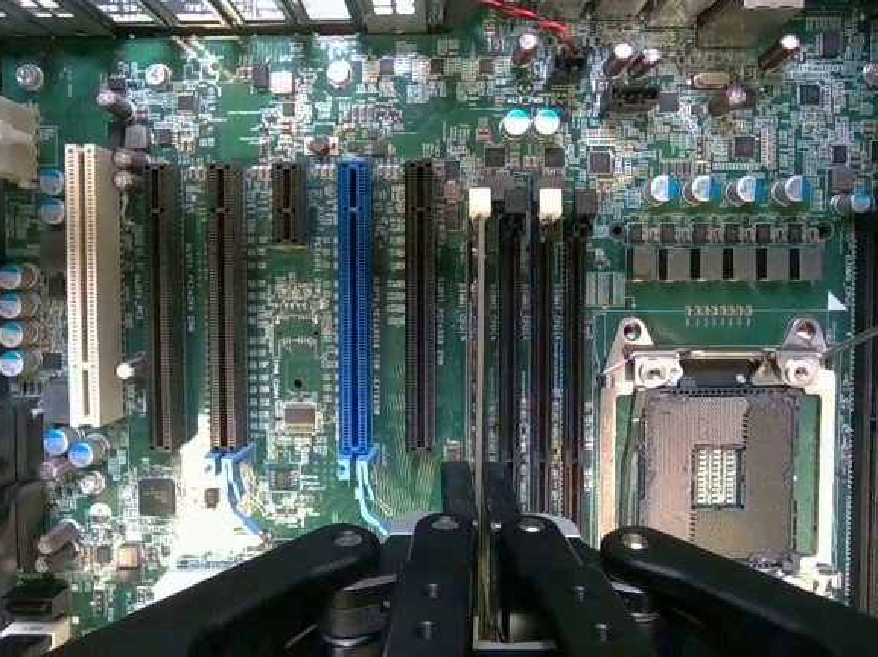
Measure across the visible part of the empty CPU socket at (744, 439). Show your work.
Real size ≈ 7.5 cm
Edges: (604, 438), (833, 440)
Size in pixels = √((833 - 604)² + (440 - 438)²) = 229 px
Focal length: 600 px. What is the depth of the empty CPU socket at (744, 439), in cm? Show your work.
Depth = focal length × real size / size in pixels = 600 × 7.5 / 229 = 19.7 cm
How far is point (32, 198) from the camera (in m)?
0.19
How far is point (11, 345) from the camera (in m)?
0.18
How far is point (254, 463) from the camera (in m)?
0.20
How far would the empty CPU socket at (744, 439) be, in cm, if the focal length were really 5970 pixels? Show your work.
Depth = focal length × real size / size in pixels = 5970 × 7.5 / 229 = 195.5 cm
